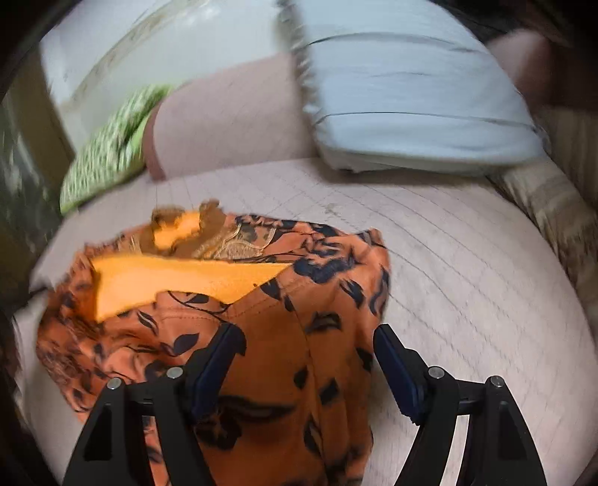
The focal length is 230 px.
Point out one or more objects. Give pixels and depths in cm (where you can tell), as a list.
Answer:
- orange garment (269, 322): 14.4 cm
- smooth grey-white pillow (411, 94)
- sofa seat (467, 262): 19.8 cm

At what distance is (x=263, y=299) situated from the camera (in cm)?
15.6

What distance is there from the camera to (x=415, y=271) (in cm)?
20.5

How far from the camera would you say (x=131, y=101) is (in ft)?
1.402

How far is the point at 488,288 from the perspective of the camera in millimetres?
172

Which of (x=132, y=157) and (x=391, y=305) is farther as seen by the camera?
(x=132, y=157)

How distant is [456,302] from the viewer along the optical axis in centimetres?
17.4

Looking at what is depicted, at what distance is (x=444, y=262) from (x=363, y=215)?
4.32 inches

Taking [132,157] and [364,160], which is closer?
[364,160]

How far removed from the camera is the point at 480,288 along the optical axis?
0.577 ft

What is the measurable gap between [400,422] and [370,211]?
227mm

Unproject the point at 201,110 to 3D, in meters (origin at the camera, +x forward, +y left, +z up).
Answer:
(0.351, 0.193, 0.283)

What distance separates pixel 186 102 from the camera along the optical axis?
348 mm

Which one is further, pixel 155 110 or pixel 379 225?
pixel 155 110

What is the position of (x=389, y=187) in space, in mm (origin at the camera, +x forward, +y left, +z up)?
(295, -122, 98)

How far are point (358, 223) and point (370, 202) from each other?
4.3 cm

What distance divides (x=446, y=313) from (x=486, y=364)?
63 mm

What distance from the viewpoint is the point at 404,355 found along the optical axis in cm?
8.0
